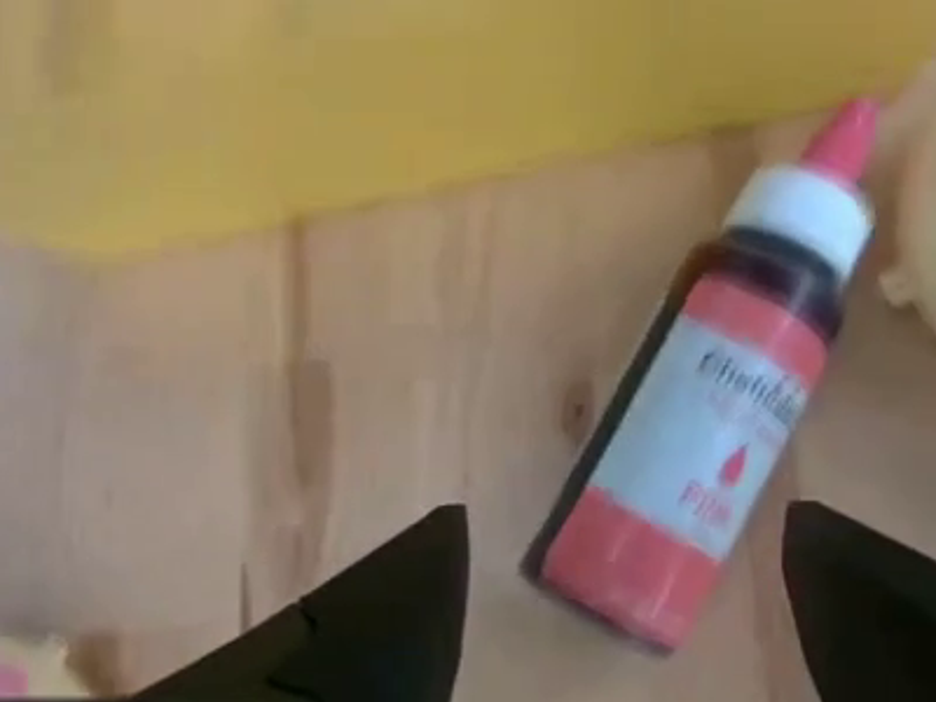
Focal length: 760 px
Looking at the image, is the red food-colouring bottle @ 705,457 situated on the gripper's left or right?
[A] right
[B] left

[A]

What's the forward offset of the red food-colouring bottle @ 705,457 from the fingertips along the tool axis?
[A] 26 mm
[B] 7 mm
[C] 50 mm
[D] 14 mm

[A]

